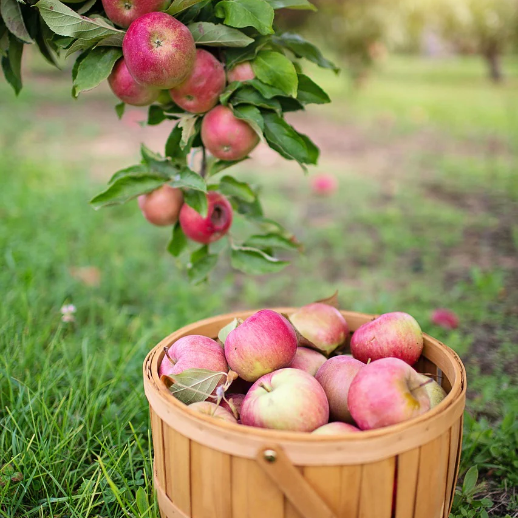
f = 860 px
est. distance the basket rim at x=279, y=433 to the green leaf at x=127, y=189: 14.4 in
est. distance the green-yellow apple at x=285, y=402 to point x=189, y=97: 13.5 in
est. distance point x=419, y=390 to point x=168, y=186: 14.7 in
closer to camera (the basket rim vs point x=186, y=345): the basket rim
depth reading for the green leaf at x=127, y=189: 36.9 in
